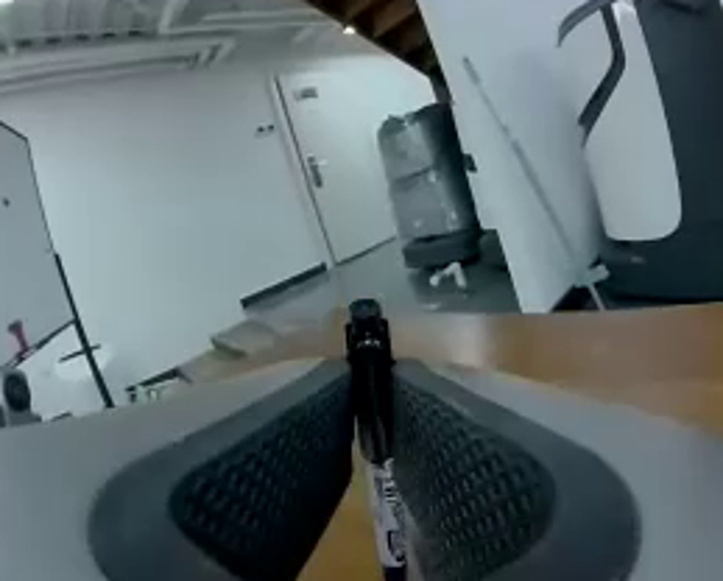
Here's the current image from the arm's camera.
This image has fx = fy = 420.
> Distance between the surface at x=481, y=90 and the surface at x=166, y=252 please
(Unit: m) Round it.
2.7m
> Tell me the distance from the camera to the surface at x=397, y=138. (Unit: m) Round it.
2.5m
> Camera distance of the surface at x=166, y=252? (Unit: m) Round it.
3.1m
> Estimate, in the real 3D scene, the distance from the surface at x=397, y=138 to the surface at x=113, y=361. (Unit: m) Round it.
2.5m
